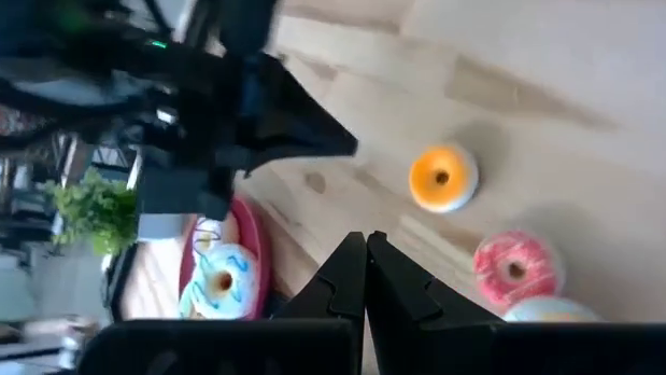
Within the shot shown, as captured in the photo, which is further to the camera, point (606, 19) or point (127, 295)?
point (127, 295)

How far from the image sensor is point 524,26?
0.23 metres

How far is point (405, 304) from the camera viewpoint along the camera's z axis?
6.4 cm

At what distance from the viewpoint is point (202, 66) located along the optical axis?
204mm

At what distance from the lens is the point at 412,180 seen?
0.26 metres

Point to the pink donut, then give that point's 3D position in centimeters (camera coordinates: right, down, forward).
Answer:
(512, 267), at (10.6, 4.7, 20.3)

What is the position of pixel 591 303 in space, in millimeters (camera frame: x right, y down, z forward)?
(140, 63, 185)

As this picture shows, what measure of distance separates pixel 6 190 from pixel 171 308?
18.771 ft

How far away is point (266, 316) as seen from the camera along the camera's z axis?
0.38 meters

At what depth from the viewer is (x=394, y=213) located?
11.23 inches

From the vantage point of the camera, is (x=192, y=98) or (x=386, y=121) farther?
(x=386, y=121)

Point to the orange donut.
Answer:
(442, 178)

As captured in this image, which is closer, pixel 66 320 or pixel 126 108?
pixel 126 108

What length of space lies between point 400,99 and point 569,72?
0.12 m

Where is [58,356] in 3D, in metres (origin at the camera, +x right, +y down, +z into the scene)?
(-2.879, 1.767, 3.636)

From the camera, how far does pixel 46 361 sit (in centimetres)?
357.9

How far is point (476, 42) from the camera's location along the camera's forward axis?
25.8 cm

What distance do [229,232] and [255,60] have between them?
0.28m

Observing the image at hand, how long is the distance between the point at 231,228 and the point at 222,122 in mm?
247
